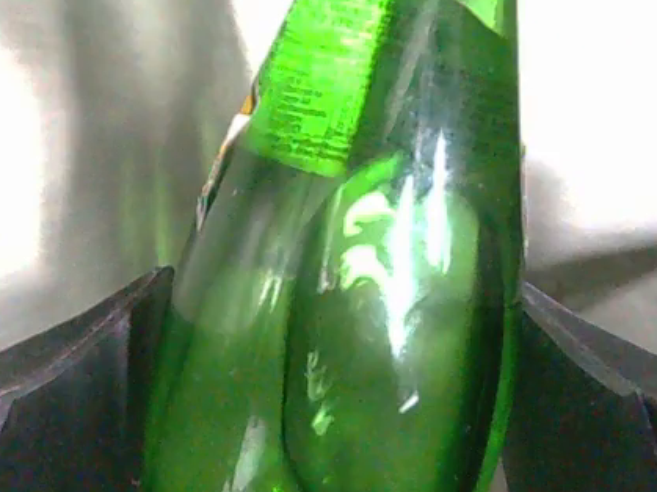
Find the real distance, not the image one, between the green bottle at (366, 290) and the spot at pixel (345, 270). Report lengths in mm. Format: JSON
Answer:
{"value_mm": 4}
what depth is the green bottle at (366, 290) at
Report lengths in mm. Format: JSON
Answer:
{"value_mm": 91}
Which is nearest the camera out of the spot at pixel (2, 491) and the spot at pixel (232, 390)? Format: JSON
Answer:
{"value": "spot at pixel (2, 491)"}
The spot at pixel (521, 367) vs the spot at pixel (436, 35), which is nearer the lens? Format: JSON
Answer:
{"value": "spot at pixel (436, 35)"}
